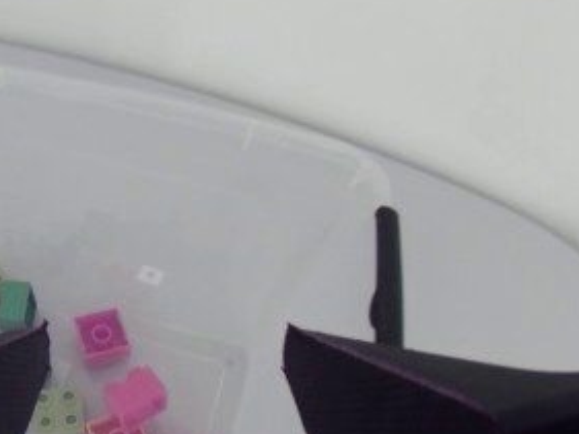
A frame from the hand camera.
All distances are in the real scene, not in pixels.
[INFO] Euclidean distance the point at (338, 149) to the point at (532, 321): 34.2 centimetres
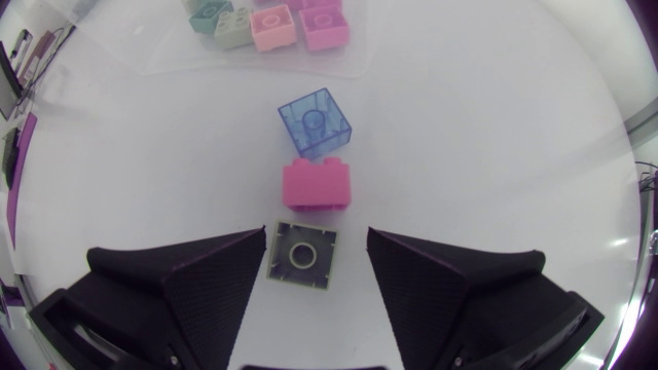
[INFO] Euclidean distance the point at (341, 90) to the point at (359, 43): 5.1 centimetres
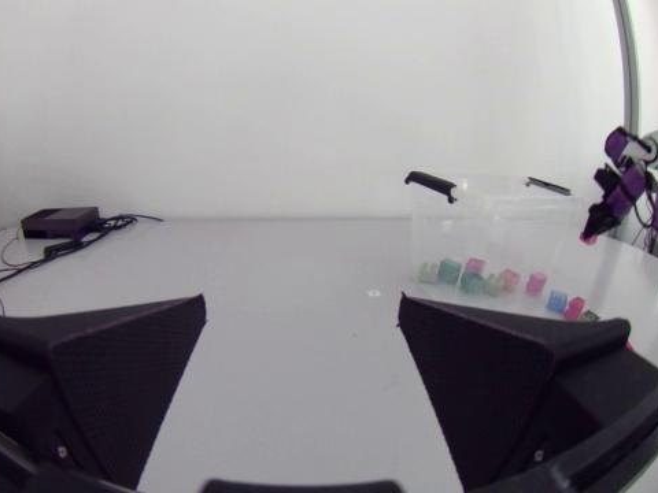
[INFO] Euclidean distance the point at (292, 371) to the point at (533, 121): 99.8 centimetres
